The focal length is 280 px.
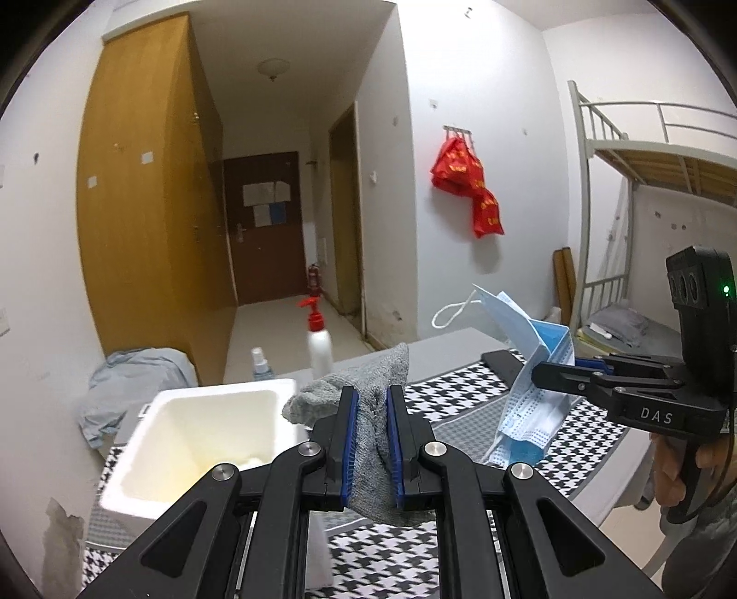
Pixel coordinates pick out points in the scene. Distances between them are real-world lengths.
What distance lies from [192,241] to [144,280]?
598mm

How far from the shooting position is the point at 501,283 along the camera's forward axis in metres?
1.782

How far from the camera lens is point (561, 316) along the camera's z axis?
6.554 ft

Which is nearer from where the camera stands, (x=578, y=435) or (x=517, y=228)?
(x=578, y=435)

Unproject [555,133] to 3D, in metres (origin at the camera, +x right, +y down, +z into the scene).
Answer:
(1.543, -1.562, 1.596)

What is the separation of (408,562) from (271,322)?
3.054 metres

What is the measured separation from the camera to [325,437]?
9.0 cm

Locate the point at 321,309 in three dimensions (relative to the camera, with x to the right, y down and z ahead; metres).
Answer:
(-0.583, -0.127, 3.318)

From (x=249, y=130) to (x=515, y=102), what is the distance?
3.247 metres

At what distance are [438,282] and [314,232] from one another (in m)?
2.677

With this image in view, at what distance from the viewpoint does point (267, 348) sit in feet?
7.964

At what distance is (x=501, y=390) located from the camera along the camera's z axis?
0.502 meters

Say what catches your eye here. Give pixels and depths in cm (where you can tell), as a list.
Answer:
- smaller bottle (260,364): 44.4 cm
- red-capped spray bottle (319,341): 44.3 cm
- masks (530,396): 17.0 cm
- white foam box (138,461)
- grey sock (369,443): 10.9 cm
- bunk bed (645,179)

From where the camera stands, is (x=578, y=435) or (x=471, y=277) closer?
(x=578, y=435)

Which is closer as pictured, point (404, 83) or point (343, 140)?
point (404, 83)

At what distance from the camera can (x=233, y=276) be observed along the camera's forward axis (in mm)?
3532

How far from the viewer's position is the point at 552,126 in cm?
155.9

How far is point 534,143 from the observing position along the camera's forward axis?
1.546 meters
